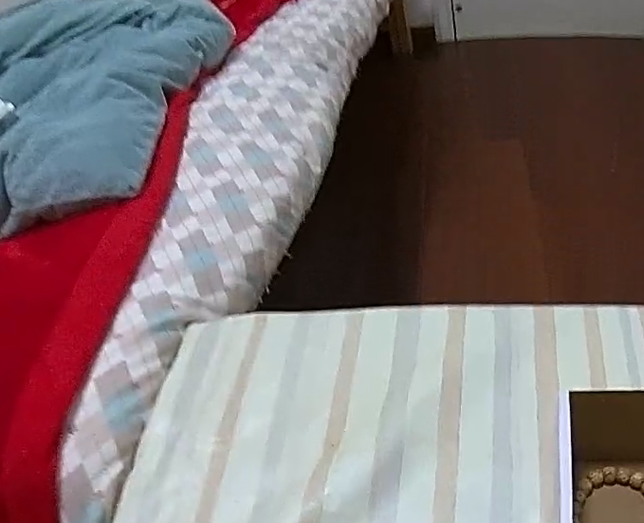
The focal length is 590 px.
1. Camera-wise, the point at (x=470, y=516) or the crumpled blue blanket at (x=9, y=131), which is closer?
the point at (x=470, y=516)
2. Estimate the distance that separates the point at (x=92, y=79) and the crumpled blue blanket at (x=9, y=131). A rough figure will do.
123 mm
3. Could you figure out which of the point at (x=68, y=8) and the point at (x=60, y=462) is farther away?
the point at (x=68, y=8)
4. depth from camera for the point at (x=92, y=79)
A rough figure will do.
700 mm
5. What margin of depth does the point at (x=426, y=196) have over the point at (x=267, y=364)? A rough figure will do.
902 mm
6. What distance separates the point at (x=546, y=118) from the camera? A rough figure will do.
1537 mm
7. Using depth, how far is the point at (x=546, y=118) from the point at (x=60, y=462)? A rough figure will do.
1523 mm
8. Not the pixel distance, the real one: how far is the point at (x=426, y=196) from the point at (x=68, y=8)? A rough figure will do.
886 mm
